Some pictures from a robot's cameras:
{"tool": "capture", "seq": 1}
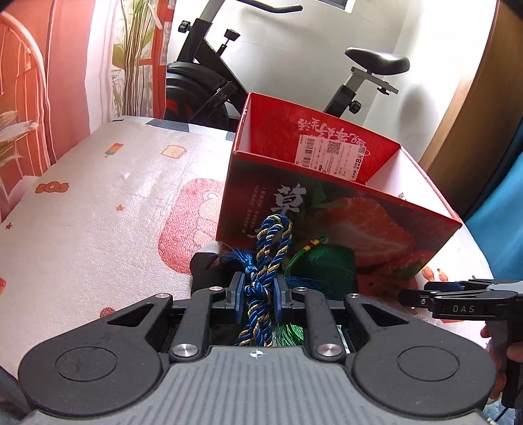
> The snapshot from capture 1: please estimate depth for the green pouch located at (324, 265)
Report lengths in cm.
22.3 centimeters
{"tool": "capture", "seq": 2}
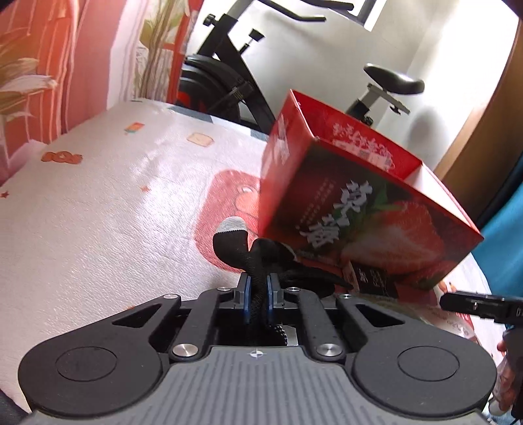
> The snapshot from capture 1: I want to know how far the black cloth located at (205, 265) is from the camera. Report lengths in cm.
22.6 centimeters
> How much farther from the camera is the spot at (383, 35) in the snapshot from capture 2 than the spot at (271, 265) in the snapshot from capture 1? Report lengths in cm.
62.8 centimeters
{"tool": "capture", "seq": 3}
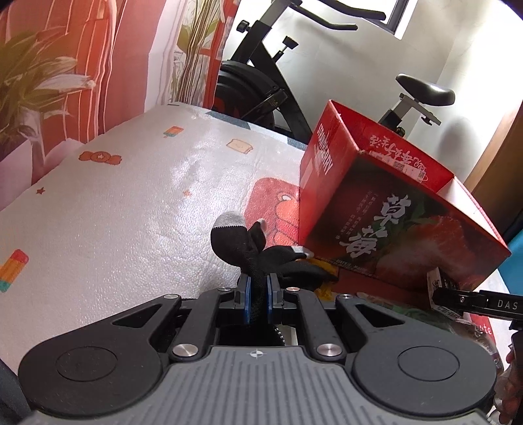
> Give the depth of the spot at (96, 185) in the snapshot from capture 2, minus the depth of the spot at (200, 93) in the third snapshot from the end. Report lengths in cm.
-54.7 centimeters
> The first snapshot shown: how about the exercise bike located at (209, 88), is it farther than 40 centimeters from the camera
yes
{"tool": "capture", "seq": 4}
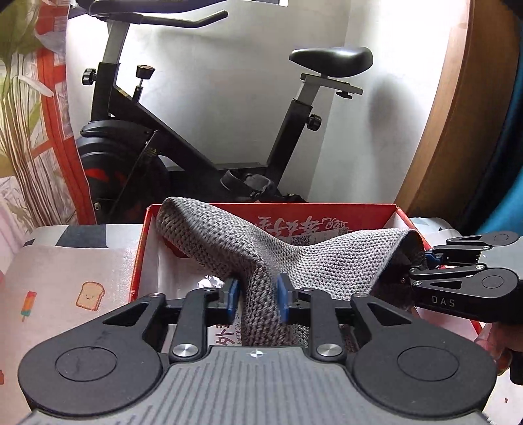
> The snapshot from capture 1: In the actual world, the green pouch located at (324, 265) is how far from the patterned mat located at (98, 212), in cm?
27.5 centimeters
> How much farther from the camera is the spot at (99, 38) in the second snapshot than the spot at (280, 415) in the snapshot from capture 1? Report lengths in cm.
19.2 centimeters
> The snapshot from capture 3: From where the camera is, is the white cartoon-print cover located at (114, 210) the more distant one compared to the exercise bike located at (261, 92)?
no
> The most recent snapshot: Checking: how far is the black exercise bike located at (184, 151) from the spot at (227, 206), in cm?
51.7 centimeters
